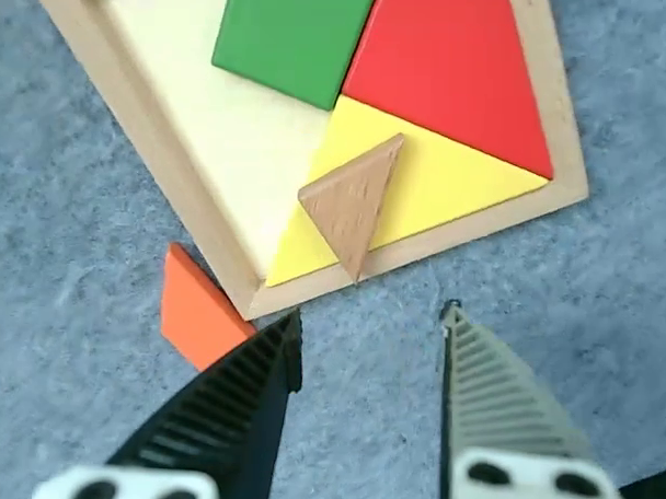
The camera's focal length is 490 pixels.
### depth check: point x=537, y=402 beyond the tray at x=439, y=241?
No.

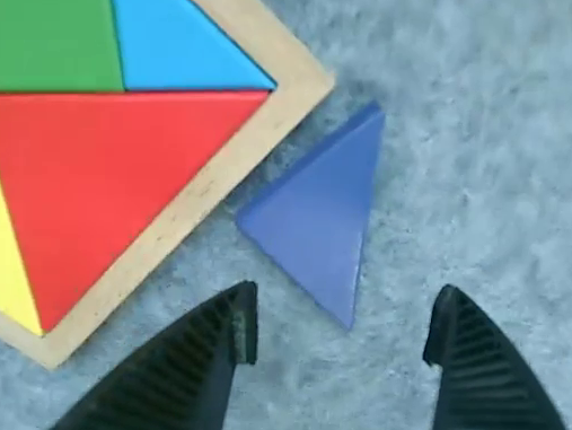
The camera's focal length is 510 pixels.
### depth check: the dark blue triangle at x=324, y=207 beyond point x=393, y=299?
No.

